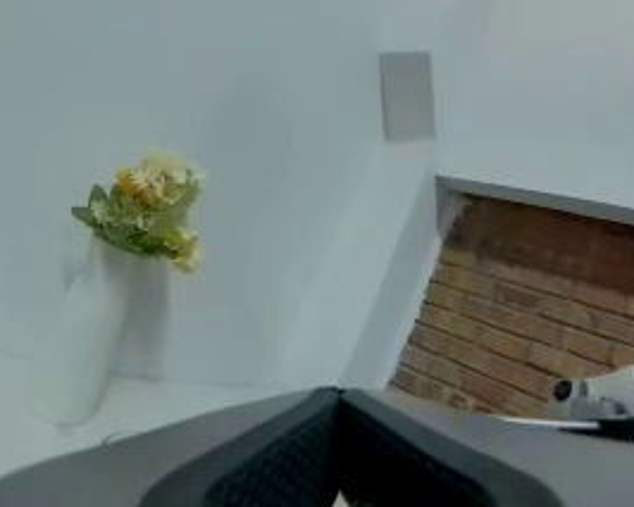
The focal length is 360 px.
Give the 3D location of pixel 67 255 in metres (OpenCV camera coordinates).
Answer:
(-0.358, 0.008, 0.466)

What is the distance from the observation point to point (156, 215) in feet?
1.18

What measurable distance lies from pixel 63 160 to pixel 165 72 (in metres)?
0.20

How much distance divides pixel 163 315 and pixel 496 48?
104.4 cm

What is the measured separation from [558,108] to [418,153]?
356mm

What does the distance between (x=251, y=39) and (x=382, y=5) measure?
413 millimetres

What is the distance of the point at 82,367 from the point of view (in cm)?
37.6

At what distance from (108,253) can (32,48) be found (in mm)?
288

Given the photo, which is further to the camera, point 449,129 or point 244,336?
point 449,129

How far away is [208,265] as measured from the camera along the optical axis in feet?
2.08

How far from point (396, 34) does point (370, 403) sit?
2.982 ft

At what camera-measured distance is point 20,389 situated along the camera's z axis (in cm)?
38.4

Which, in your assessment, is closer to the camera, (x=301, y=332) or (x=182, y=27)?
(x=182, y=27)

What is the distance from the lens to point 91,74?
415 millimetres

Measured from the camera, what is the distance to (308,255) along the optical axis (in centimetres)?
80.4

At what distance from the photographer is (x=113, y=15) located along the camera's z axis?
0.40 metres

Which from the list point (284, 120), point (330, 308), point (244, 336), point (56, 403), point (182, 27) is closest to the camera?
point (56, 403)

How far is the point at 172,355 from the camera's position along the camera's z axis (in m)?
0.63

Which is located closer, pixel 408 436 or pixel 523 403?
pixel 408 436

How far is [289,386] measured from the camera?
0.83 metres

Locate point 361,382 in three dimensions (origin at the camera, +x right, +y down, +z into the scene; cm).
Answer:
(10.3, 31.1, 84.1)

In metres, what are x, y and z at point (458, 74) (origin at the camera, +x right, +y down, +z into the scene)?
(0.358, -0.452, 0.804)

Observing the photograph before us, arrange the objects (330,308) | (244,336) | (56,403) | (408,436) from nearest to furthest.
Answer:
(408,436) → (56,403) → (244,336) → (330,308)
